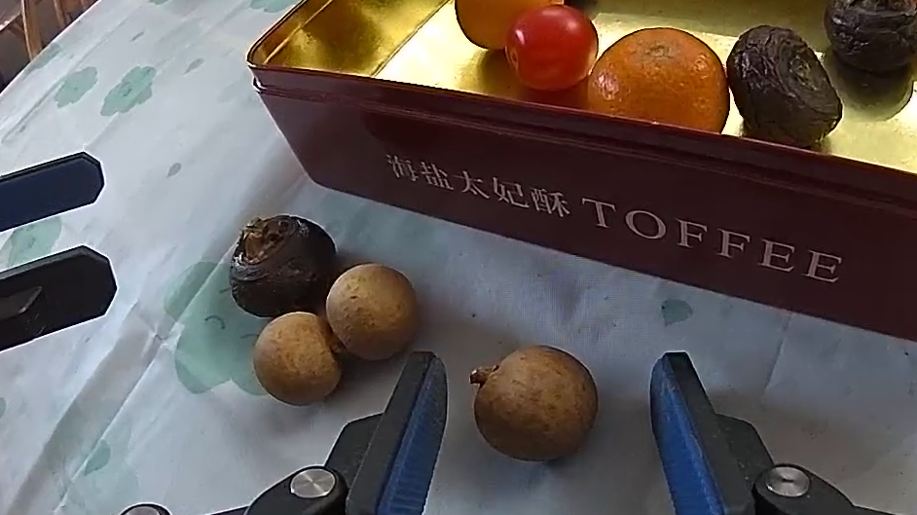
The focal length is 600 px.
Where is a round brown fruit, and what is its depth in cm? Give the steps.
Location: (536, 403)
Endpoints: (474, 410), (596, 397)
Size in pixels = √((596 - 474)² + (410 - 397)²) = 123 px
Actual size ≈ 2.5 cm
Depth = focal length · actual size / size in pixels = 600 · 2.5 / 123 = 12.2 cm
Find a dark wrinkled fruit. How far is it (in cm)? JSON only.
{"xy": [785, 95], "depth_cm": 14.9}
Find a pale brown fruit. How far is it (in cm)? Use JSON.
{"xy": [293, 354], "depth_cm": 13.1}
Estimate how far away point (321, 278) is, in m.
0.158
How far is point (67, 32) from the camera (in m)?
0.448
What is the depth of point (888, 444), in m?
0.109
